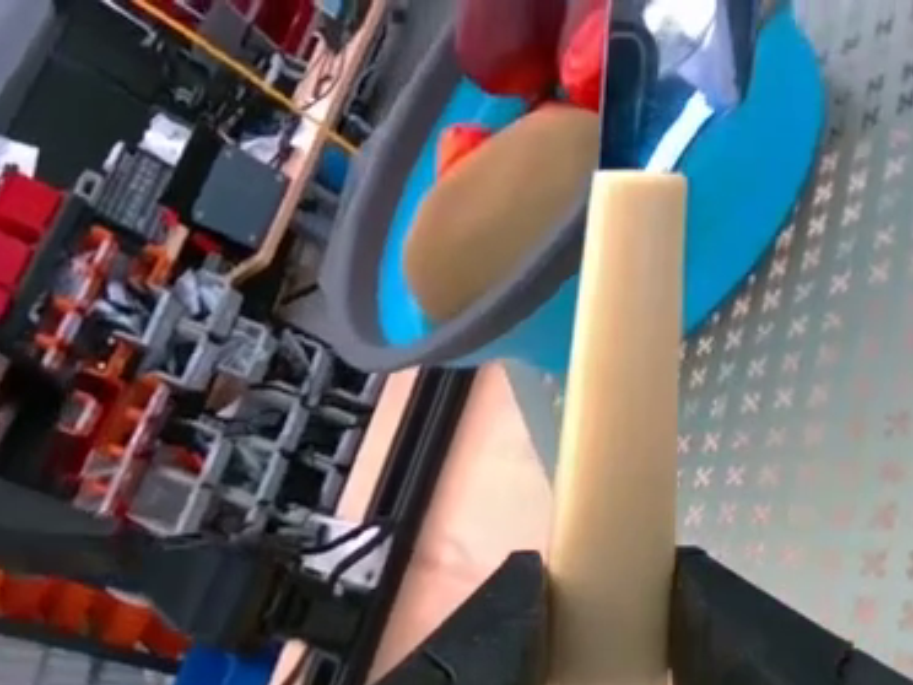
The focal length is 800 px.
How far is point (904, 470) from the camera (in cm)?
18.3
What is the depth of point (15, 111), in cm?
406.2
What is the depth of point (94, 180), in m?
4.062
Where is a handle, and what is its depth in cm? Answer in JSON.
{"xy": [609, 492], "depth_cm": 9.8}
